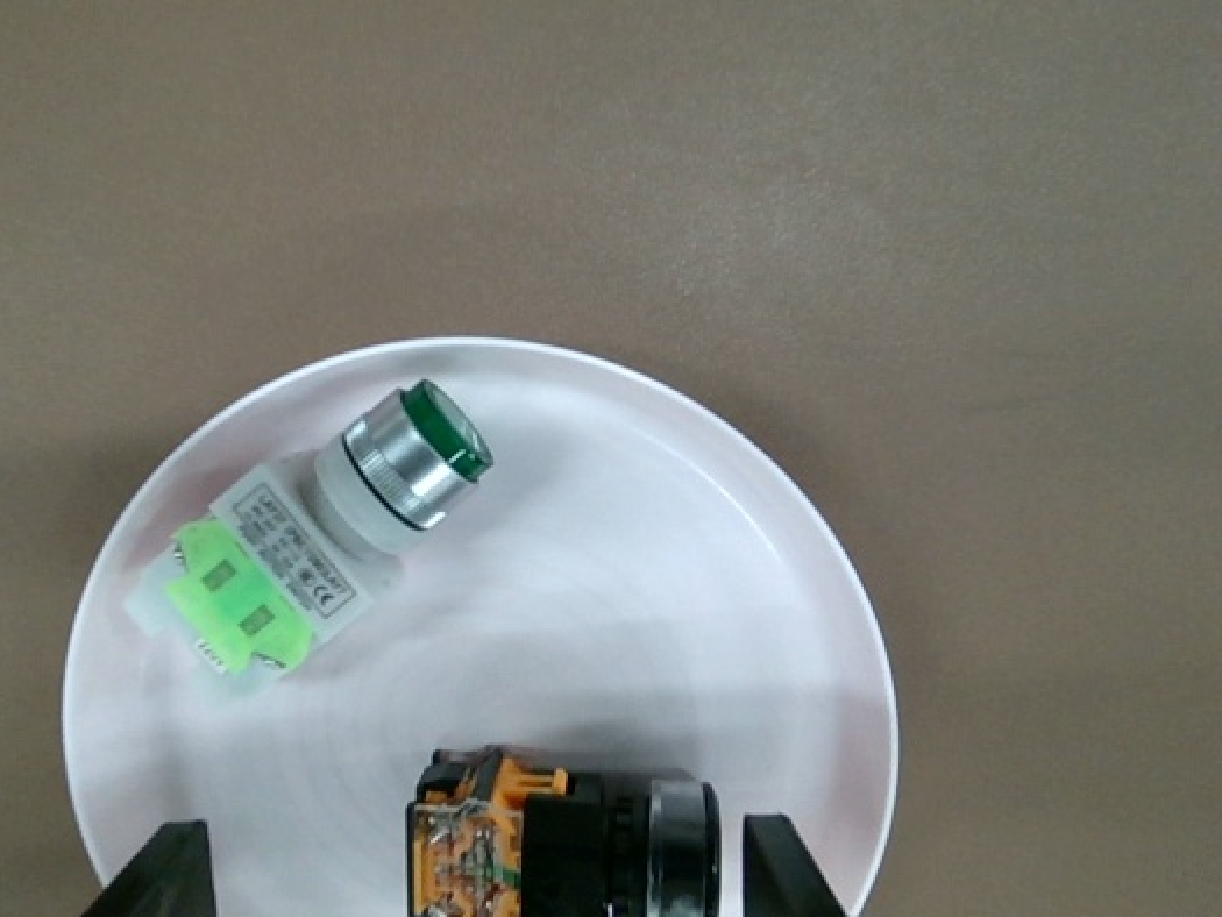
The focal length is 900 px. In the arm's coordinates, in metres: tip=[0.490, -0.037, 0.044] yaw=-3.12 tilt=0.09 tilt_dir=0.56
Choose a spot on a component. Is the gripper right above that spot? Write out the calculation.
Component: at (527, 846)
Going straight down, the gripper lands at: (505, 721)
Offset right in the image ≈ 0.007 m
Offset up in the image ≈ -0.016 m
Image right, in the arm's axes = (cos(yaw), sin(yaw)) = (cos(-3.12), sin(-3.12)) = (-1.000, -0.022)
Image up, in the arm's axes = (-sin(yaw), cos(yaw)) = (0.022, -1.000)
Move = offset right × image right + offset up × image up = 0.007 × (-1.000, -0.022) + (-0.016) × (0.022, -1.000) = (-0.007, 0.016) m
New position = tip + move = (0.490, -0.037) + (-0.007, 0.016) = (0.483, -0.021) m
Distance to move = √((-0.007)² + 0.016²) = 0.017 m
Lined up (within 0.02 m)? 0.017 < 0.02, so yes
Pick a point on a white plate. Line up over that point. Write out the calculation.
White plate: at (636, 596)
Going straight down, the gripper lands at: (505, 721)
Offset right in the image ≈ 0.031 m
Offset up in the image ≈ 0.031 m
Image right, in the arm's axes = (cos(yaw), sin(yaw)) = (cos(-3.12), sin(-3.12)) = (-1.000, -0.022)
Image up, in the arm's axes = (-sin(yaw), cos(yaw)) = (0.022, -1.000)
Move = offset right × image right + offset up × image up = 0.031 × (-1.000, -0.022) + 0.031 × (0.022, -1.000) = (-0.030, -0.032) m
New position = tip + move = (0.490, -0.037) + (-0.030, -0.032) = (0.460, -0.069) m
Distance to move = √((-0.030)² + (-0.032)²) = 0.044 m
Lined up already (within 0.02 m)? 0.044 ≥ 0.02, so no
